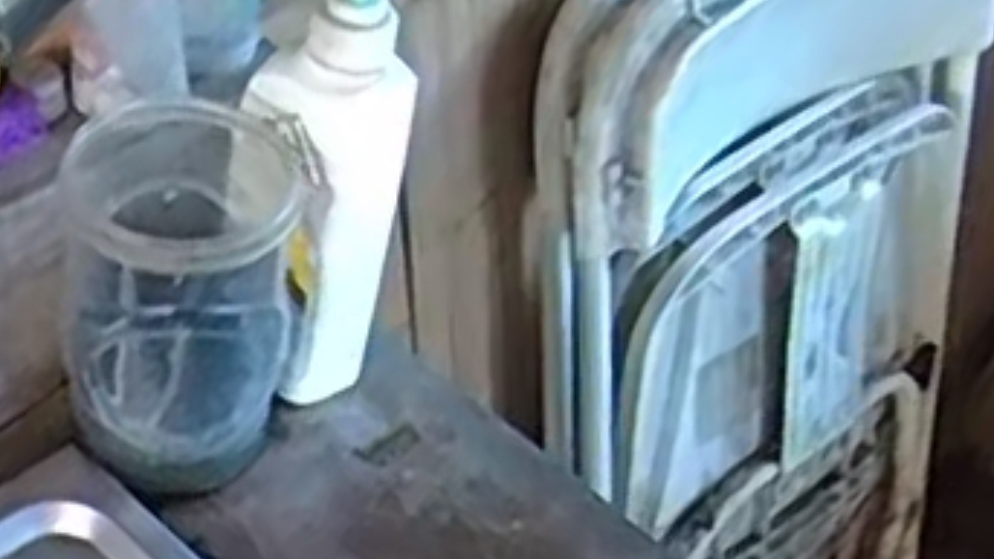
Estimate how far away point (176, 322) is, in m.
0.66
